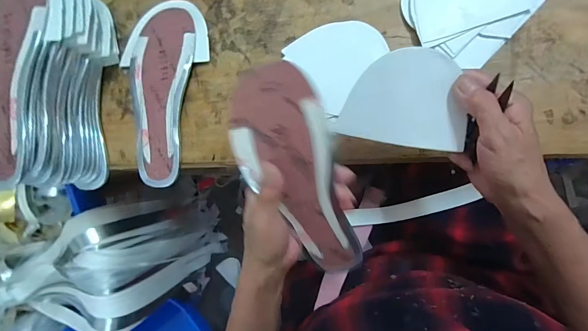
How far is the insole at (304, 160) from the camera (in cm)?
29.8
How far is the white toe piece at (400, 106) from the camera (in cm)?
30.5
